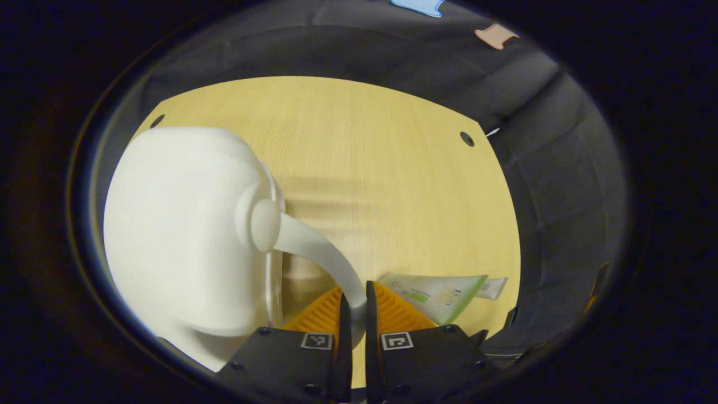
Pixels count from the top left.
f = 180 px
> What's the depth to the point at (437,88)?
46.1 cm
> For this image, is the camera closer to the point at (387,314) or not, when compared with the point at (276,173)?
Yes
> How far away from the viewer does the point at (426,326) sit?
7.2 cm
> Which is closer: the point at (403,202), the point at (320,325)?
The point at (320,325)
> what is distance of the point at (298,326) to the camera
7.4 cm
